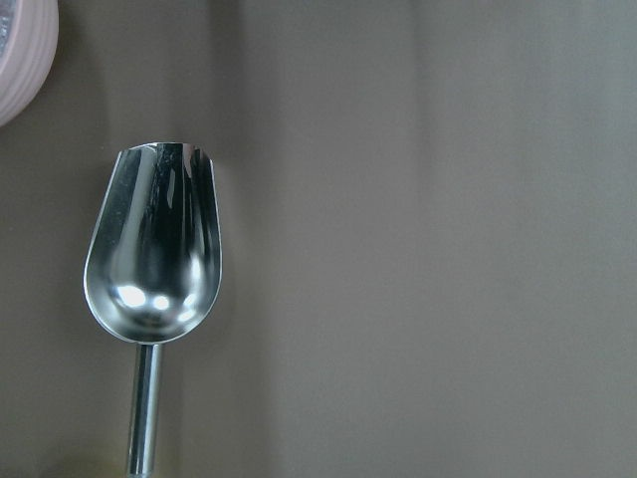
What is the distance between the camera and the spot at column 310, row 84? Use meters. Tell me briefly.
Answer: That's 0.353 m.
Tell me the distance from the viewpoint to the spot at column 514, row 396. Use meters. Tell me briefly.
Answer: 0.371 m, roughly.
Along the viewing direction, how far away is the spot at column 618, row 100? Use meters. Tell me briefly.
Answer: Depth: 0.349 m.
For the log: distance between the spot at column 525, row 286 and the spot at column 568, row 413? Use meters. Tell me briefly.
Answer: Best guess: 0.112 m.
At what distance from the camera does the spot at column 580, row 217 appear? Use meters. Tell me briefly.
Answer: Estimated at 0.357 m.
